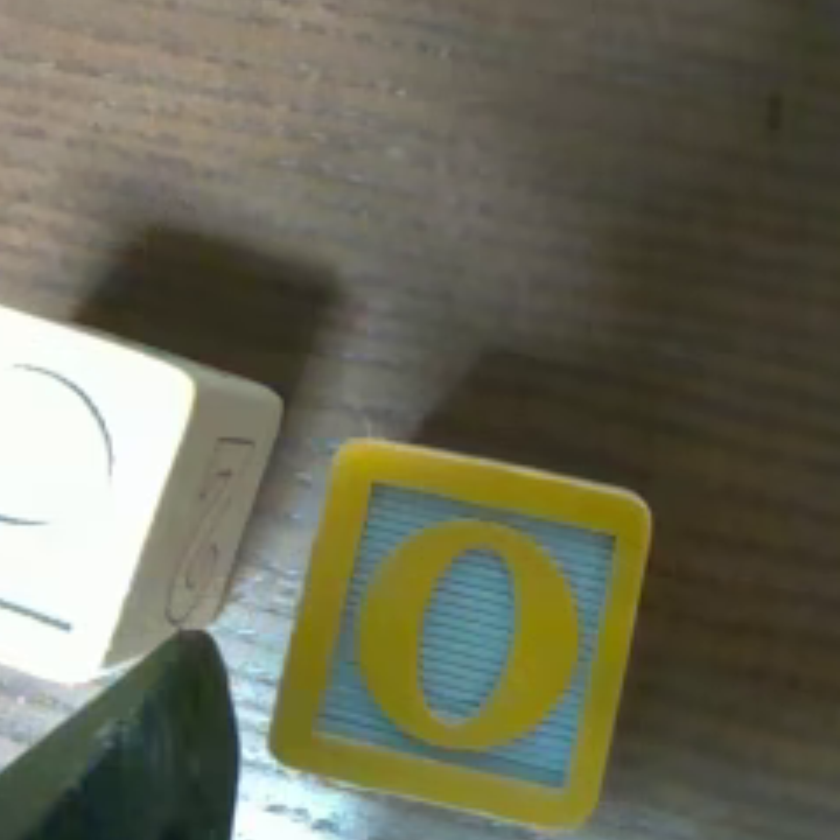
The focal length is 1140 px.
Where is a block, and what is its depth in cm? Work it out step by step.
Location: (446, 701)
Opposite edges: (426, 801), (501, 462)
Apparent span = √((501 − 426)² + (801 − 462)²) = 347 px
True span ≈ 3.0 cm
Depth = focal length × true span / apparent span = 1140 × 3.0 / 347 = 9.9 cm
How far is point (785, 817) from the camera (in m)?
0.12
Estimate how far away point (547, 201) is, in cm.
13.7
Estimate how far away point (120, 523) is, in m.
0.10
